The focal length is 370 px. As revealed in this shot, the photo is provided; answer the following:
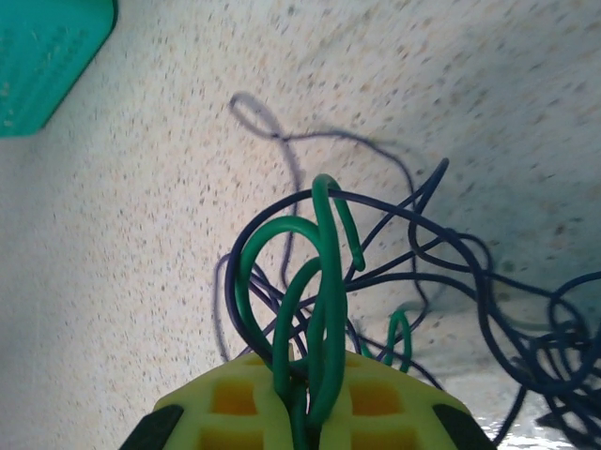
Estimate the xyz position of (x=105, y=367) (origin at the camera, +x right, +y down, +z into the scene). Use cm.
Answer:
(-16.1, 11.3, 29.8)

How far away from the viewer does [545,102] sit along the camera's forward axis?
11.0cm

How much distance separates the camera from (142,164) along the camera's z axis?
0.831ft

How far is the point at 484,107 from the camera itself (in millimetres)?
121

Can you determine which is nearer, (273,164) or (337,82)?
(337,82)

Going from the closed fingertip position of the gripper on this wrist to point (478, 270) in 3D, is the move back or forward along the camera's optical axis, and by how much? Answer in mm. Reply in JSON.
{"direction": "forward", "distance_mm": 28}

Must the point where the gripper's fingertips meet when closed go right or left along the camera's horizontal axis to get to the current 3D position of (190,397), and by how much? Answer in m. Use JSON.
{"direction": "left", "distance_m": 0.022}

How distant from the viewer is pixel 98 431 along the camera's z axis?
31.2 cm

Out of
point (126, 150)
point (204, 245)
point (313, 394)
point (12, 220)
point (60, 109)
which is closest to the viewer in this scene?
point (313, 394)

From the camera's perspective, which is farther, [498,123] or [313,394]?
[498,123]

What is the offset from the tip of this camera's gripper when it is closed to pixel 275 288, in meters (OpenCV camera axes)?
(-0.014, -0.006, 0.085)

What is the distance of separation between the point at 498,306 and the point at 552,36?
0.084 meters

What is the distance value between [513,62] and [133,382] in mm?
298

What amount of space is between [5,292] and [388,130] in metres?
0.543

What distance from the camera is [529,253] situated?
114mm

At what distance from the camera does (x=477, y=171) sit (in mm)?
122

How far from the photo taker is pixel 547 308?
111 mm

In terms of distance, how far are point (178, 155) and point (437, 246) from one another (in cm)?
16.5

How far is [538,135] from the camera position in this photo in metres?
0.112

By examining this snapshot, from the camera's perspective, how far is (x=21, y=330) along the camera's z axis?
433 millimetres

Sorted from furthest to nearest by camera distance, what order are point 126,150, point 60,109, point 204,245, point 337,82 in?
point 60,109, point 126,150, point 204,245, point 337,82

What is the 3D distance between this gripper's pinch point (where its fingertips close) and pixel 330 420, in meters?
0.035

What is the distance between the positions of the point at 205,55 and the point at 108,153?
127 millimetres

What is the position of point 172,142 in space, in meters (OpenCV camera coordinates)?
(-0.081, -0.055, 0.230)

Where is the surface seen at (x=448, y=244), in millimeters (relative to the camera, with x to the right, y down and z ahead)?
(51, 5, 129)

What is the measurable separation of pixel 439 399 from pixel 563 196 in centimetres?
8.0

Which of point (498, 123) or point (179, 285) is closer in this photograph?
point (498, 123)
